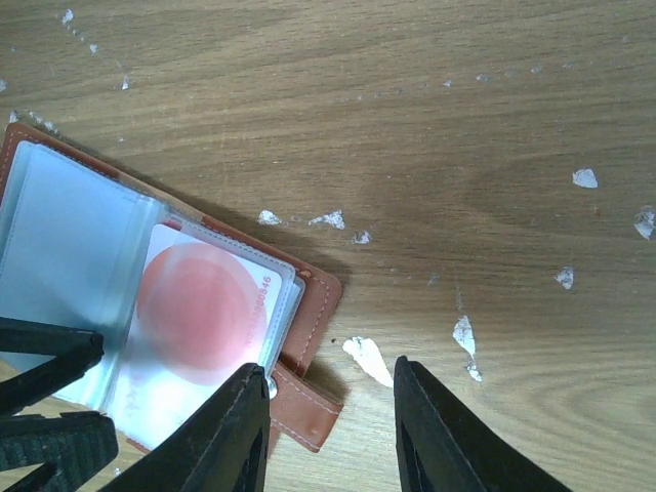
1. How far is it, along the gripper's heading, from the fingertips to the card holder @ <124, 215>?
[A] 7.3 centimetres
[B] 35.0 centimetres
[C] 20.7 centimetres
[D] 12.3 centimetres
[A]
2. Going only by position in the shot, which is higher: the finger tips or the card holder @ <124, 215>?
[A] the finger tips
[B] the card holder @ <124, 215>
[B]
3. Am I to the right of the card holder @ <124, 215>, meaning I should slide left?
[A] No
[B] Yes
[B]
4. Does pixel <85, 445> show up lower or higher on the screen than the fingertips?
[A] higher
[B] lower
[B]
